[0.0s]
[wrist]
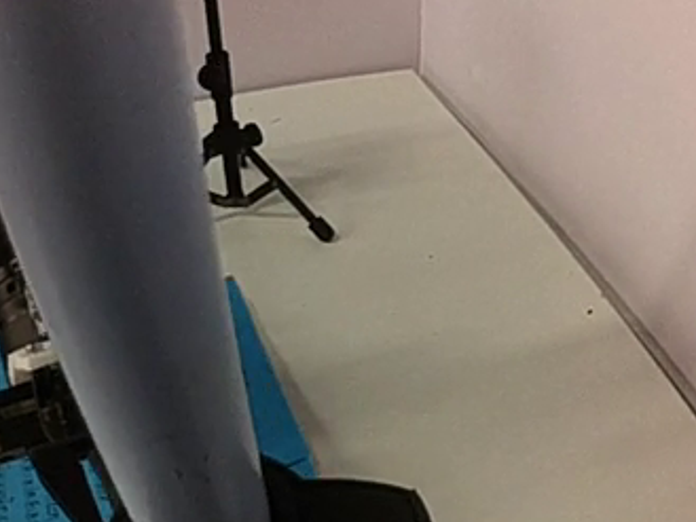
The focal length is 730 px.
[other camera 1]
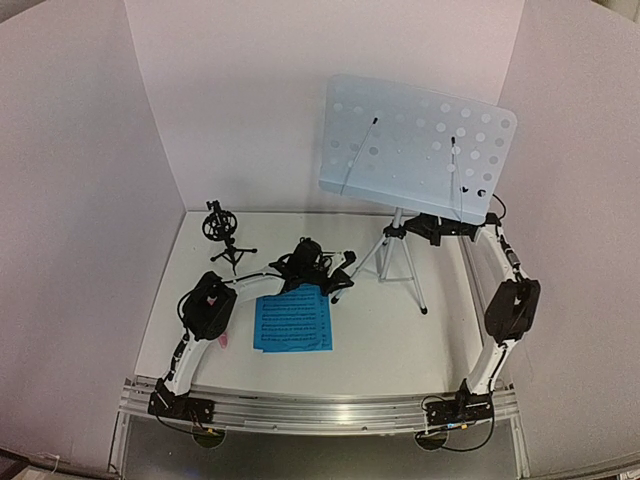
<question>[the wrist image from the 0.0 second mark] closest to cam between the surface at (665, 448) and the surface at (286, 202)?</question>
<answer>the surface at (665, 448)</answer>
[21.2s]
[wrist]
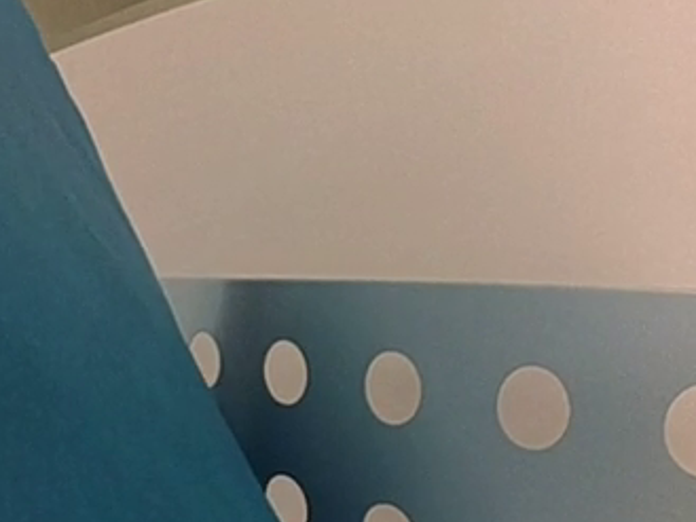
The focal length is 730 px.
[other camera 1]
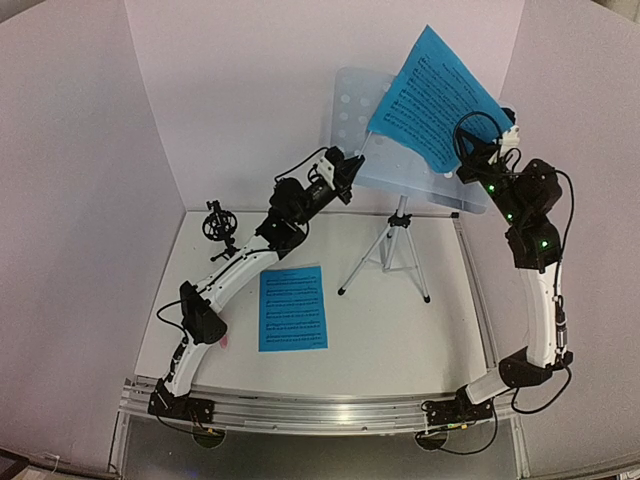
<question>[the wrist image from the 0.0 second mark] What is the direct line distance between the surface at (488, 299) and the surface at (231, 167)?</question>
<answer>0.250 m</answer>
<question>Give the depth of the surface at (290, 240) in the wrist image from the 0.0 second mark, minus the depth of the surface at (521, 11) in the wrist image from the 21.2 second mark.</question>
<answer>0.154 m</answer>
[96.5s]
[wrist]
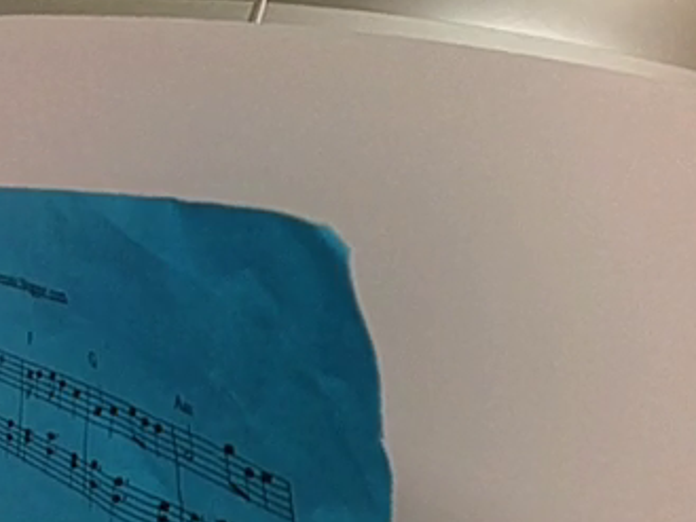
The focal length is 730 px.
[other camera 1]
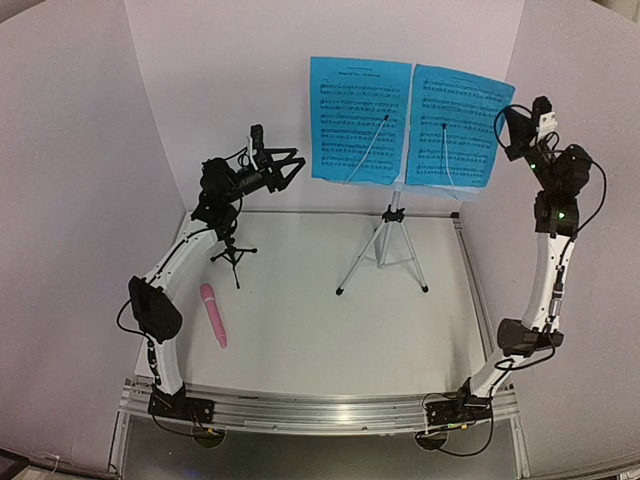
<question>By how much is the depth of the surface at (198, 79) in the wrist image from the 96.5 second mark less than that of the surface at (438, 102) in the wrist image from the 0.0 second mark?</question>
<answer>0.297 m</answer>
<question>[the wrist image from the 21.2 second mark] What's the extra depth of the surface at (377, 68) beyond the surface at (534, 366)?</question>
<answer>0.383 m</answer>
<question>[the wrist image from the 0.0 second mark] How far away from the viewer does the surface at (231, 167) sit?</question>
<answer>0.638 m</answer>
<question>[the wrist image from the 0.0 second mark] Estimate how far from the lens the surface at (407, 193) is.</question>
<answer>0.696 m</answer>
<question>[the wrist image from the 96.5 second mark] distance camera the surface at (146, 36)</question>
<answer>0.572 m</answer>
